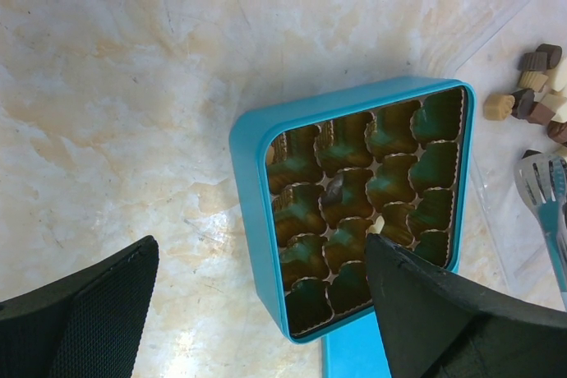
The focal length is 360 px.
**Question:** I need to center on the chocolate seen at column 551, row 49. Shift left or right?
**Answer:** right

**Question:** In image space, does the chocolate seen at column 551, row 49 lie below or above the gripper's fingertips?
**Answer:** above

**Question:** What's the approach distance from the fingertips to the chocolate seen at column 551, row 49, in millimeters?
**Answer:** 254 mm

